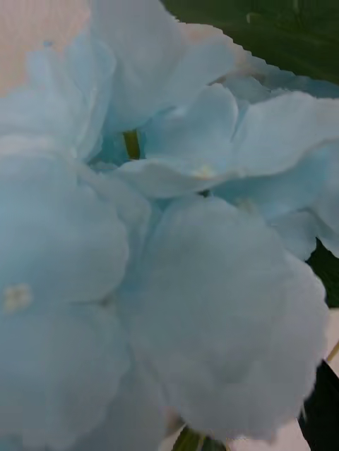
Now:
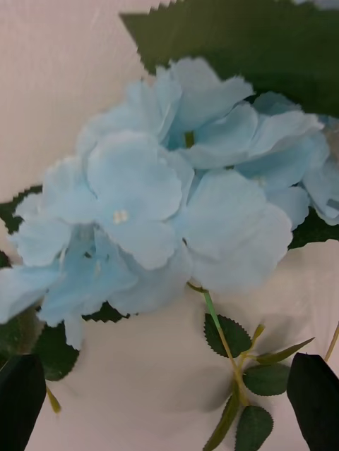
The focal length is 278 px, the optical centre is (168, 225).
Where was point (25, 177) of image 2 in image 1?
out of view
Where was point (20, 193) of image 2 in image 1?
out of view
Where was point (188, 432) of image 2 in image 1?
out of view
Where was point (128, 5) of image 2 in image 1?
out of view
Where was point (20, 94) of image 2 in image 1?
out of view
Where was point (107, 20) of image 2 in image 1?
out of view
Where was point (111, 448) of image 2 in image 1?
out of view
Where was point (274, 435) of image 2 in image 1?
out of view
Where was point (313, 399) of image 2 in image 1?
on the gripper
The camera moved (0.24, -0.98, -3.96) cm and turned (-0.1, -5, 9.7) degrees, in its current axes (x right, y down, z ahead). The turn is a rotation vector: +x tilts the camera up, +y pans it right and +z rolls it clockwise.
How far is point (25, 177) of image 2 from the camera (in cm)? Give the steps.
In image 1: out of view, so can't triangulate
Estimated depth ≈ 15.9 cm
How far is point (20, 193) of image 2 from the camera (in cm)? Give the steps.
In image 1: out of view, so can't triangulate
Estimated depth ≈ 16.1 cm
